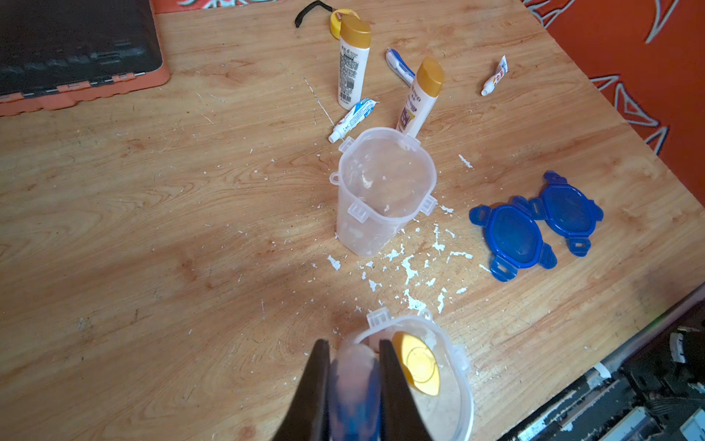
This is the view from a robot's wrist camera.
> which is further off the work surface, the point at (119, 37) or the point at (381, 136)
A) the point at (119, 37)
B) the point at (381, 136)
B
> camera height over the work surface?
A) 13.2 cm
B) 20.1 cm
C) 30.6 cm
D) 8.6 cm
C
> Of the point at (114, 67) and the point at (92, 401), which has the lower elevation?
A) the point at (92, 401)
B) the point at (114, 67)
A
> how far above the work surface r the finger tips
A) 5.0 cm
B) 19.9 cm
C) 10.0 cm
B
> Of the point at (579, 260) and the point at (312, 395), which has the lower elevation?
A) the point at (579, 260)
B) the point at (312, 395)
A
